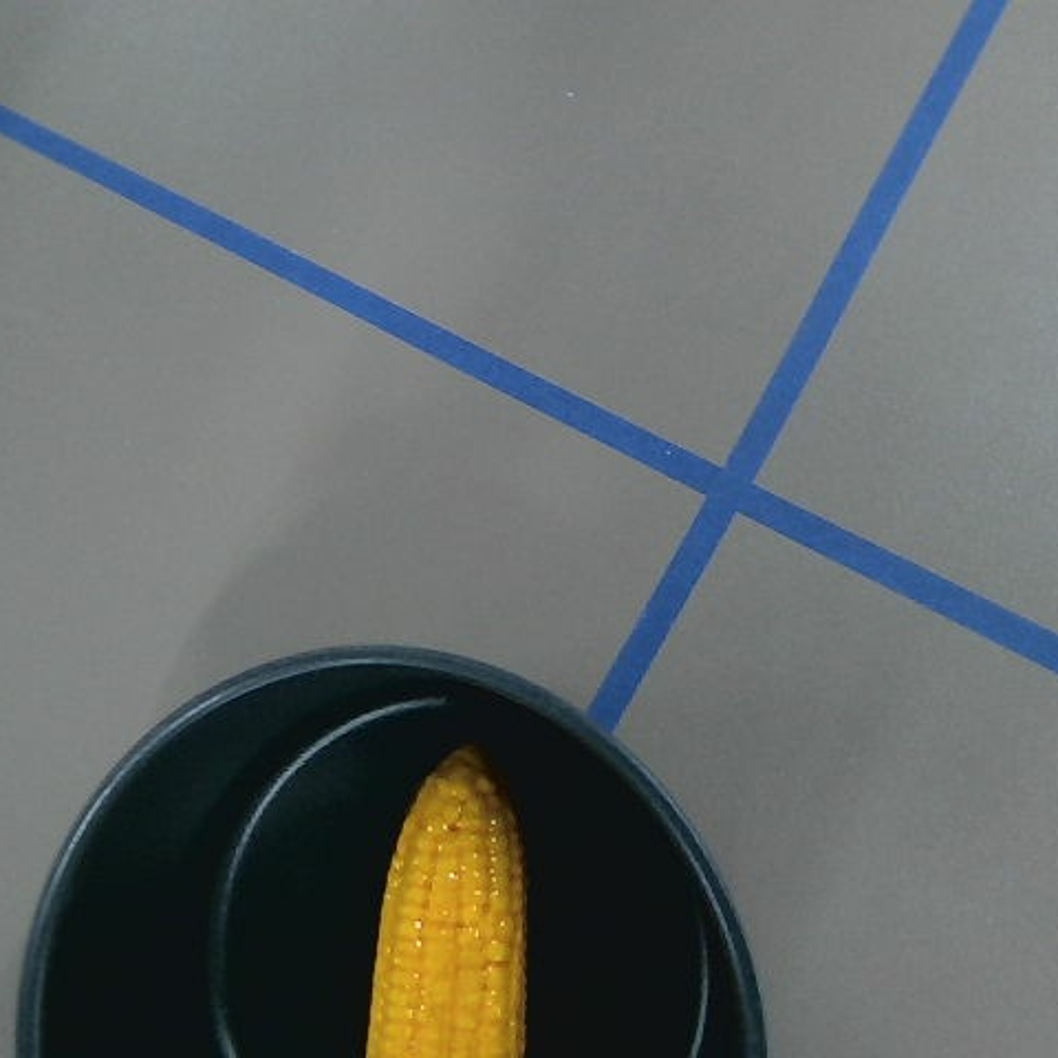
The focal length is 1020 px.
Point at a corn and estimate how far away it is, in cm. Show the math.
Location: (446, 990)
Opposite edges: (384, 902), (523, 904)
Apparent size = √((523 - 384)² + (904 - 902)²) = 139 px
True size ≈ 3.8 cm
Depth = focal length × true size / apparent size = 1020 × 3.8 / 139 = 27.9 cm
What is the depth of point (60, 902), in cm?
24.6
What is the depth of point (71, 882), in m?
0.246
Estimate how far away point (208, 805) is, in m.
0.304
